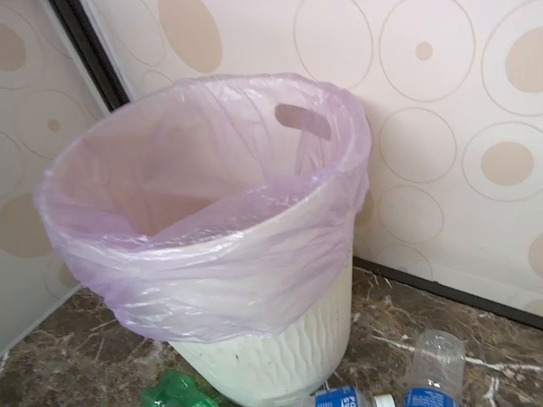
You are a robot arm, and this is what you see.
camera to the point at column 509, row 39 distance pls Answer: The depth is 28.9 centimetres.
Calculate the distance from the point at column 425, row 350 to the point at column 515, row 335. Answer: Close to 16.0 centimetres.
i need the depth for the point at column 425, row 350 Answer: The depth is 35.9 centimetres.
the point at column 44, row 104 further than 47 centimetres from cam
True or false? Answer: true
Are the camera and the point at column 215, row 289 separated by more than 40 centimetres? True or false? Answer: false
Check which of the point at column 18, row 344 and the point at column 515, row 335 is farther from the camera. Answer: The point at column 18, row 344 is more distant.
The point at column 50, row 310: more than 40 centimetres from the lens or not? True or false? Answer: true
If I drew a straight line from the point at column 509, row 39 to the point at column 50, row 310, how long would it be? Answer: Looks like 80.4 centimetres.
